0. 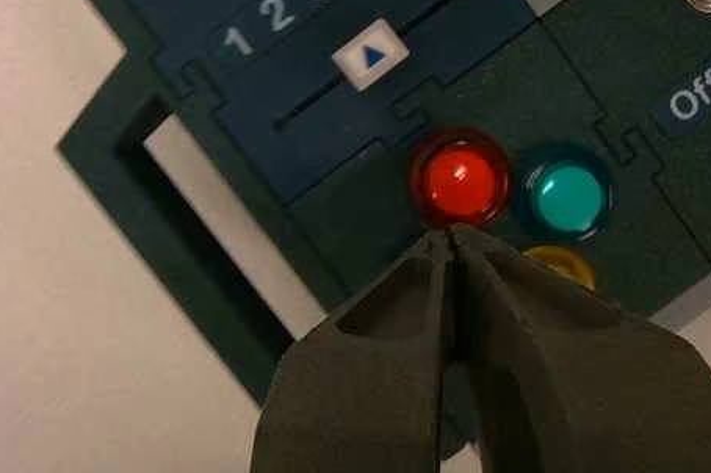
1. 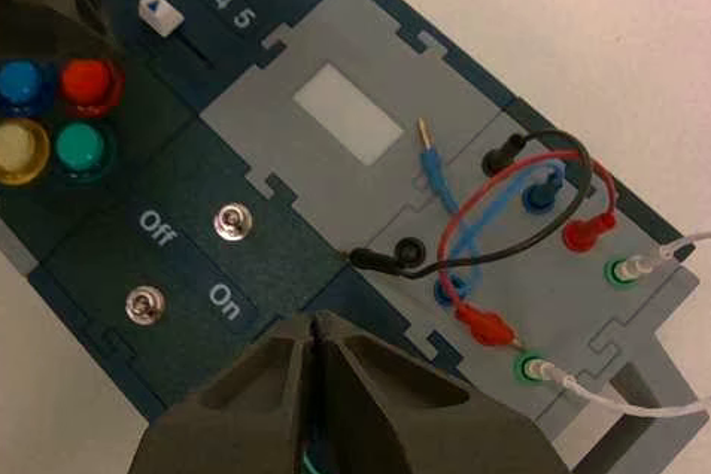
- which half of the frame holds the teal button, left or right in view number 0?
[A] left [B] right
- B
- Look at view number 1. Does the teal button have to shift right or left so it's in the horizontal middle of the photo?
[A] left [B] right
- B
